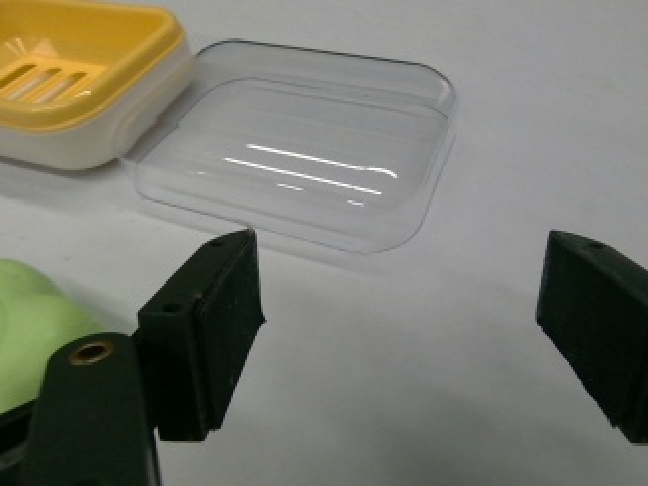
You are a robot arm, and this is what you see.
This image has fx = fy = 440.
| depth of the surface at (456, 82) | 22.3 cm. |
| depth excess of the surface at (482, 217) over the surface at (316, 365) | 2.9 cm. |
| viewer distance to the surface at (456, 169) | 18.3 cm. |
